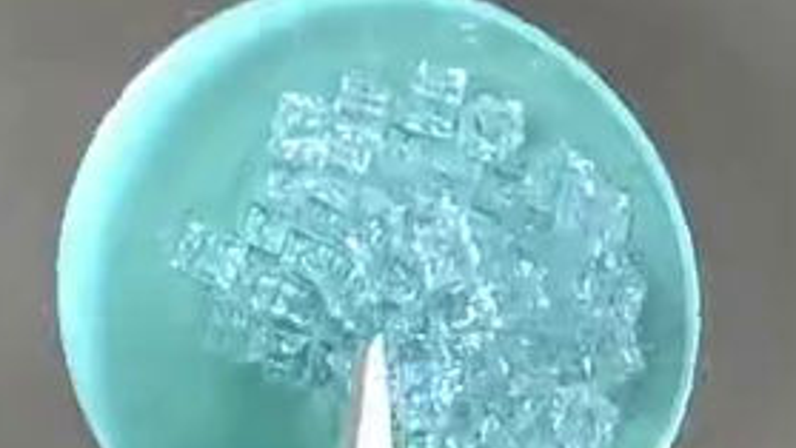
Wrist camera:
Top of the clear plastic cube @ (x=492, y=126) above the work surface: 41 millimeters
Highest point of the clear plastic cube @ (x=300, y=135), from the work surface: 41 millimeters
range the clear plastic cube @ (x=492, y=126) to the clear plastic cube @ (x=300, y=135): 67 millimeters
